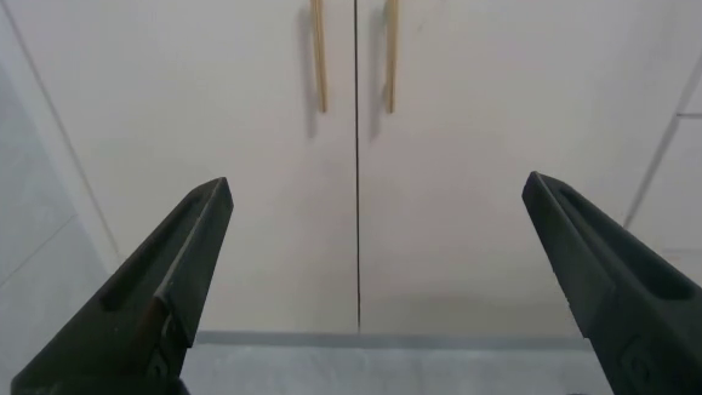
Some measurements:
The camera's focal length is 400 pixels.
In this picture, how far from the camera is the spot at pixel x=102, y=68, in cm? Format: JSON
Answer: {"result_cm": 49.1}
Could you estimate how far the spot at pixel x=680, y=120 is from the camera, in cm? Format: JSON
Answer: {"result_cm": 50.2}
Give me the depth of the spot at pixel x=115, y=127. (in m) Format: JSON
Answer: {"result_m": 0.539}
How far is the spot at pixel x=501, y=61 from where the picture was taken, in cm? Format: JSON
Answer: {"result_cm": 46.7}
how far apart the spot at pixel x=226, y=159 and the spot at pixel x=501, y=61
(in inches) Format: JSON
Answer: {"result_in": 15.0}
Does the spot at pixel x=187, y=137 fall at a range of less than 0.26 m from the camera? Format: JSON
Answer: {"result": false}
